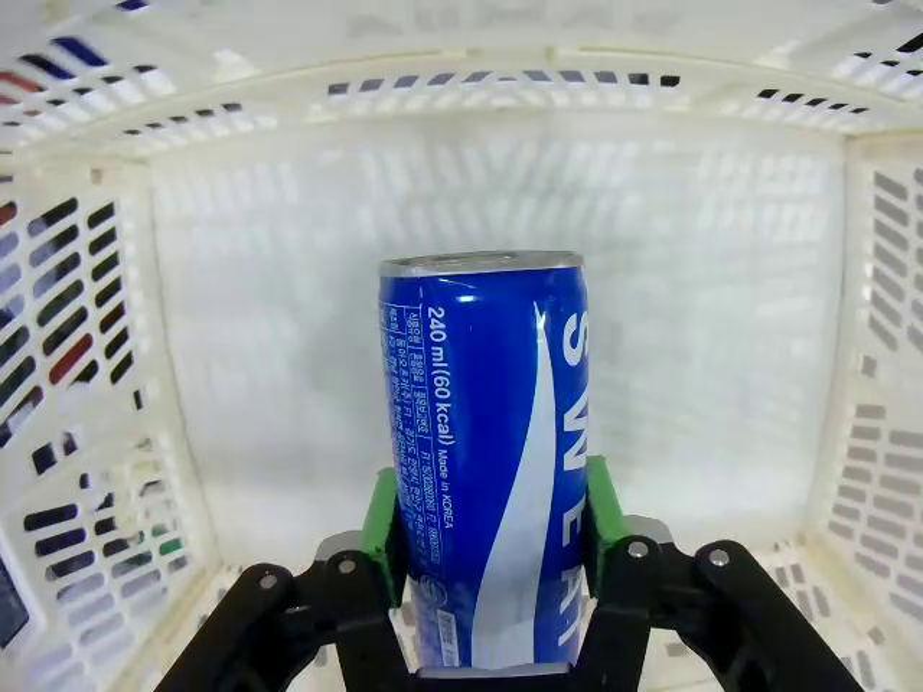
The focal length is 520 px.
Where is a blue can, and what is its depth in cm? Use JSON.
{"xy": [485, 346], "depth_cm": 10.5}
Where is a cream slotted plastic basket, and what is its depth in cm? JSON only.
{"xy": [217, 162], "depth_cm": 21.9}
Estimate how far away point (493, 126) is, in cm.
21.2
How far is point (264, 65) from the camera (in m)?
0.119
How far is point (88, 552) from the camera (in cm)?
17.1
